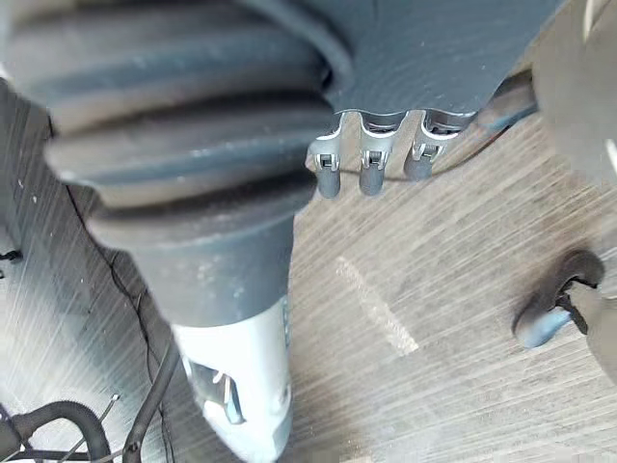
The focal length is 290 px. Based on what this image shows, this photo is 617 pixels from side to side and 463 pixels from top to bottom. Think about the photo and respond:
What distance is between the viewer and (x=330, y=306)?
0.695m

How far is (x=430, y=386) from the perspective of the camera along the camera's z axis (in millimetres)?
668

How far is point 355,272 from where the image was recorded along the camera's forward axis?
640mm

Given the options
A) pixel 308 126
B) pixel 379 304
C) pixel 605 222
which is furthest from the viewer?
pixel 379 304

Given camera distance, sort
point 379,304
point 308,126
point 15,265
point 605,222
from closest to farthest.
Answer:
point 308,126
point 605,222
point 379,304
point 15,265

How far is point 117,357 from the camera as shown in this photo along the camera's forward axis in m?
1.124

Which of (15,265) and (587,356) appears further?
(15,265)

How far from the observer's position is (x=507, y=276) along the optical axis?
529 millimetres

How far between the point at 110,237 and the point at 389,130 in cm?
11.5

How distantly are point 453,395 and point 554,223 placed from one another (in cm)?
42.7

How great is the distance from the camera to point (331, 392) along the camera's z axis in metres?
0.785

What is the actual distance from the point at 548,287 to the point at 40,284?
5.362ft

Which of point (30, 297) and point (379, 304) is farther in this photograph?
point (30, 297)

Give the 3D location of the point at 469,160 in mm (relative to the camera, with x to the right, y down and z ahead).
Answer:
(286, -141, 489)

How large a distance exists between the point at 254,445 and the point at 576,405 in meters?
0.789

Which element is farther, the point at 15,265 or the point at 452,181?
the point at 15,265

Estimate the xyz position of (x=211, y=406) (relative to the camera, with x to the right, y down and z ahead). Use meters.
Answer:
(-0.022, 0.041, 0.073)

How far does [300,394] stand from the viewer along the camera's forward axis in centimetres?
83.2

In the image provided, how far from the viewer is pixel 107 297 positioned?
1.019m

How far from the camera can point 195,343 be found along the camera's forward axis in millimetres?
61

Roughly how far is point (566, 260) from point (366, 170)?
0.516 meters

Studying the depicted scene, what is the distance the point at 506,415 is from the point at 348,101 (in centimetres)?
81.2

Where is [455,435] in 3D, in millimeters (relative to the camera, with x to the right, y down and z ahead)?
(371, 461, 690)
